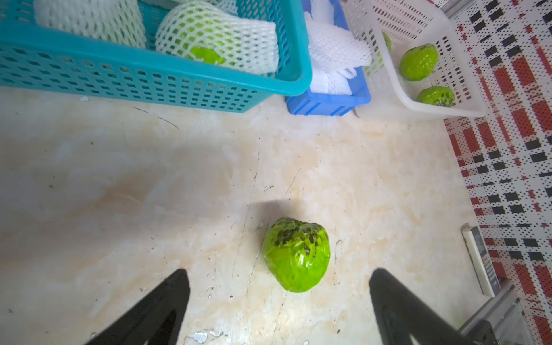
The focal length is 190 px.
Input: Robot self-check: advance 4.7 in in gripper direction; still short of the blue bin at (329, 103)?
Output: Yep
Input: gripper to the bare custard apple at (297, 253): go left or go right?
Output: right
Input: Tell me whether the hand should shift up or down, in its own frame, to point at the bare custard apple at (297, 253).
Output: down
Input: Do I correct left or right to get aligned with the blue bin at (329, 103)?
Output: right
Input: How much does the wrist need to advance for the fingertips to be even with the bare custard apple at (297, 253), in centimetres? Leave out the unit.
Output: 6.6
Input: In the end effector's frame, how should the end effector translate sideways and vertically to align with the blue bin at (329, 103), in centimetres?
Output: 7.0 right / 4.4 up
